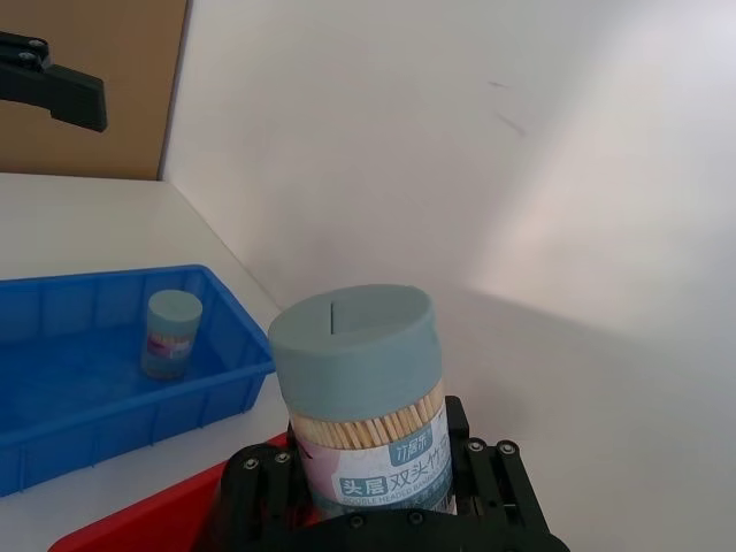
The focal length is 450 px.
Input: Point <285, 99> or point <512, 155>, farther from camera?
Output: point <285, 99>
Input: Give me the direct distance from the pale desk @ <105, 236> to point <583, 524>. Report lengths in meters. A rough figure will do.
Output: 0.64 meters
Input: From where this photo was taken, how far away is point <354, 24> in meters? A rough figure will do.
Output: 0.49 meters
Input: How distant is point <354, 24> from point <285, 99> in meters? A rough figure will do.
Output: 0.14 meters
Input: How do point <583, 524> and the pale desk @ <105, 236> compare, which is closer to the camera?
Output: point <583, 524>
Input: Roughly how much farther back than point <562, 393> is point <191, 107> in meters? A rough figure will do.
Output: 0.35 meters
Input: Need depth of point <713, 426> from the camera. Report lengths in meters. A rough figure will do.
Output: 0.31 meters
